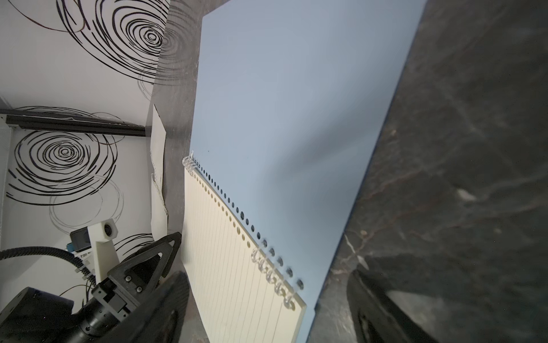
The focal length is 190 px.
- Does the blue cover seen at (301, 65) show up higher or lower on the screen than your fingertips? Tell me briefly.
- In the image, the blue cover seen at (301, 65) appears higher than the fingertips.
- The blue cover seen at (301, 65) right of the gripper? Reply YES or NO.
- YES
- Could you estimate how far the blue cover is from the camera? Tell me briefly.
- Roughly 0.120 m.
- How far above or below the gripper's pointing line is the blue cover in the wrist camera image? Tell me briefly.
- The blue cover is 0.089 m up.
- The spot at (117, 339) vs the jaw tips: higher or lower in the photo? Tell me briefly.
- In the photo, the spot at (117, 339) appears lower than the jaw tips.
